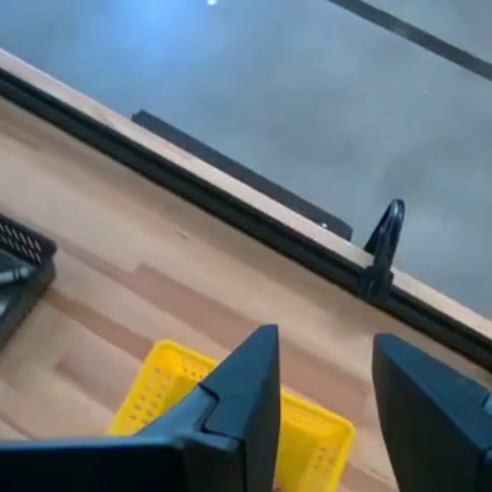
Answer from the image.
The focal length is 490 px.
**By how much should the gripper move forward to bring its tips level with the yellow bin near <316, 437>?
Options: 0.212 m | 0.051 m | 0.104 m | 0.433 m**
0.212 m

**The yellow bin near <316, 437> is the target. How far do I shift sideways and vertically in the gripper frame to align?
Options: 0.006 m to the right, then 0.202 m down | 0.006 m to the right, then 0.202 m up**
0.006 m to the right, then 0.202 m down

